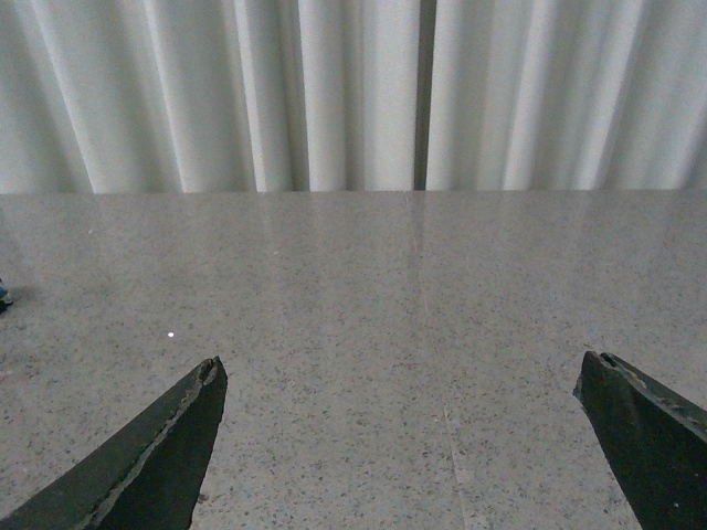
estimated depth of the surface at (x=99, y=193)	67cm
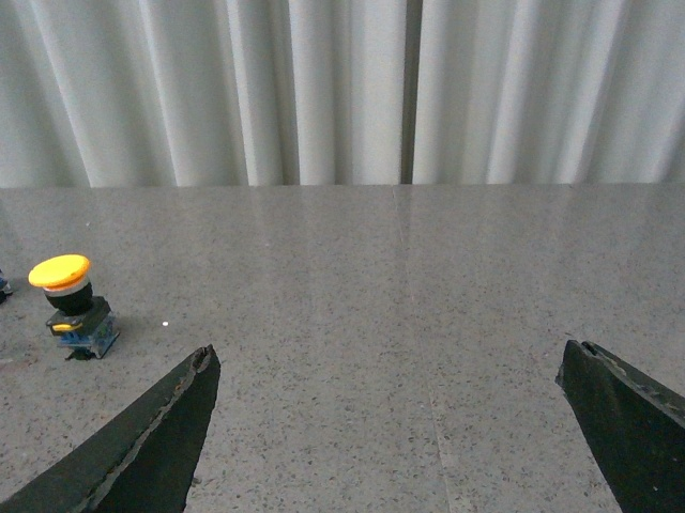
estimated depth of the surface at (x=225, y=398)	29cm
